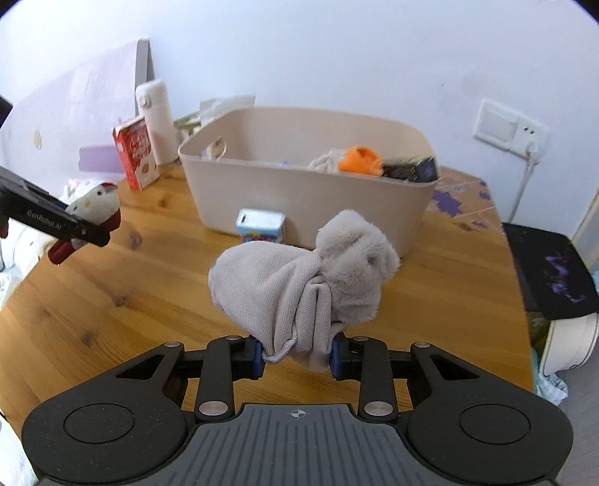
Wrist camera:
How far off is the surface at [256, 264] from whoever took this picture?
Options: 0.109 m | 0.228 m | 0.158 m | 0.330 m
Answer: 0.109 m
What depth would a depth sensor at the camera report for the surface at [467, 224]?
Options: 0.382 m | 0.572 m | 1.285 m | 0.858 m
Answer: 0.382 m
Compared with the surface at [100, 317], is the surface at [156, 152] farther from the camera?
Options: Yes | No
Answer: Yes
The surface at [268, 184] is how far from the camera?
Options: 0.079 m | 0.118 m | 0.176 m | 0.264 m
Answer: 0.264 m
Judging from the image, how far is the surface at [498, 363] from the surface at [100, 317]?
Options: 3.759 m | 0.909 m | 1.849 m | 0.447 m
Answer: 0.447 m
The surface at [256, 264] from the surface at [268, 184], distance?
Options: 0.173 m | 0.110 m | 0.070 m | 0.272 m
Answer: 0.173 m
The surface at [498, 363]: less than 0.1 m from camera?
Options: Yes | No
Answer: No
